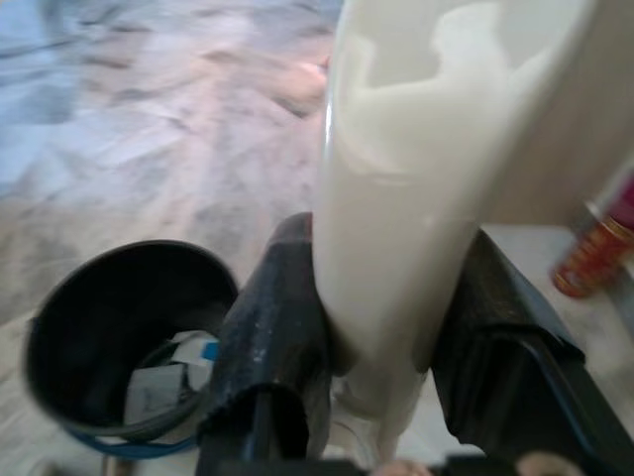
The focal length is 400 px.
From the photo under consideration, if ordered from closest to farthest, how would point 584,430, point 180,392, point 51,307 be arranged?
1. point 584,430
2. point 51,307
3. point 180,392

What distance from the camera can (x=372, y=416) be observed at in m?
0.08

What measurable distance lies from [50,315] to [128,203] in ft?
1.77

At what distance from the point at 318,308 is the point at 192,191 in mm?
1081

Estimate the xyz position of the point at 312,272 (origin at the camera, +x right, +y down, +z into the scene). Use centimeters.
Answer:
(-0.1, 0.6, 6.5)

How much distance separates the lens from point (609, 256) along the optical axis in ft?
2.70

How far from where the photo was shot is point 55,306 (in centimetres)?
55.7

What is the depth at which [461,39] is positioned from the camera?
0.07 m

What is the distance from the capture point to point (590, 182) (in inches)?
37.31

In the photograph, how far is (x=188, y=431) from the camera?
563 millimetres

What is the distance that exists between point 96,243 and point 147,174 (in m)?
0.26

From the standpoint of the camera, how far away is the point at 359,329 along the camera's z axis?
0.06m

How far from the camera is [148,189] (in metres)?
1.08

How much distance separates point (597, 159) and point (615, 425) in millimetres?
1025

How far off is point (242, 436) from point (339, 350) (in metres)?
0.03

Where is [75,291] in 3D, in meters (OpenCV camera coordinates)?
(-0.360, 0.084, 0.586)

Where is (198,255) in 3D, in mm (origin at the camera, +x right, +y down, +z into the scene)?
(-189, 34, 626)

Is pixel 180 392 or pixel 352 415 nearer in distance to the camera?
pixel 352 415

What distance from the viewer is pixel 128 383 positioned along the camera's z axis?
2.450ft

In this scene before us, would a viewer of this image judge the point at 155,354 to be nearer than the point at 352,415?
No

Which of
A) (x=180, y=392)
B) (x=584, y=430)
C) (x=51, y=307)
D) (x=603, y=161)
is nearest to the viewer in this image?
(x=584, y=430)

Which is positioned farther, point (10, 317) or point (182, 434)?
point (10, 317)

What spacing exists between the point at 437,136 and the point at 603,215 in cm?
92.8
